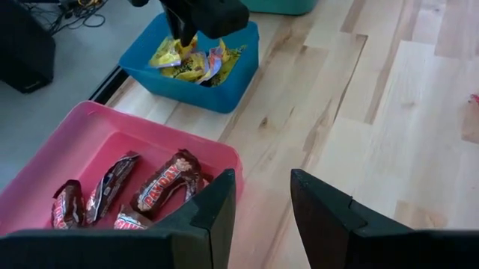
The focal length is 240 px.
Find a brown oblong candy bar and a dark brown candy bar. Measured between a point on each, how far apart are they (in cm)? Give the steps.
Brown oblong candy bar: pixel (178, 172), depth ≈ 28.8 cm
Dark brown candy bar: pixel (69, 205), depth ≈ 29.8 cm
Difference across the image ≈ 14.6 cm
Depth difference = 29.8 − 28.8 = 1.0 cm
Distance = √(difference across the image² + depth difference²) = √(14.6² + 1.0²) = 14.6 cm
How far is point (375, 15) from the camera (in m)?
0.382
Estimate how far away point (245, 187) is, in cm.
29.1
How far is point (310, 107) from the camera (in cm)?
32.5
